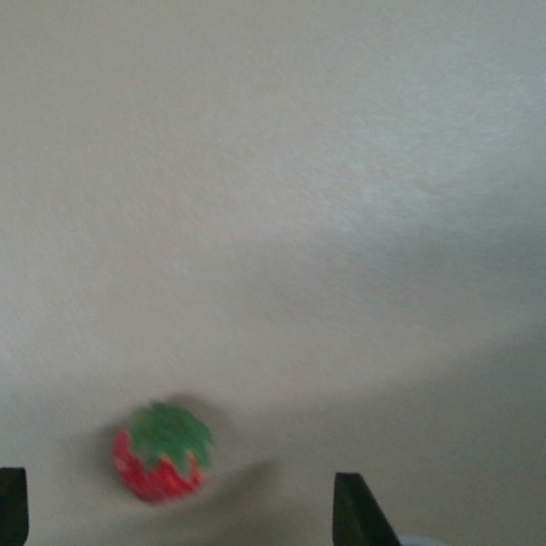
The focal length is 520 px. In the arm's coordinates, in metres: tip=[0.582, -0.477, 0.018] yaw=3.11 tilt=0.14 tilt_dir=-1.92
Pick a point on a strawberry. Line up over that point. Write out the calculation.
Strawberry: pixel (160, 449)
Spot straight below the gripper: (181, 494)
Offset right in the picture ≈ -0.007 m
Offset up in the picture ≈ 0.015 m
Picture right, in the arm's axes = (cos(yaw), sin(yaw)) = (cos(3.11), sin(3.11)) = (-1.000, 0.032)
Picture up, in the arm's axes = (-sin(yaw), cos(yaw)) = (-0.032, -1.000)
Move = offset right × picture right + offset up × picture up = -0.007 × (-1.000, 0.032) + 0.015 × (-0.032, -1.000) = (0.007, -0.015) m
New position = tip + move = (0.582, -0.477) + (0.007, -0.015) = (0.589, -0.492) m
Distance to move = √(0.007² + (-0.015)²) = 0.017 m
Lined up before the move (within 0.02 m)? 0.017 < 0.02, so yes
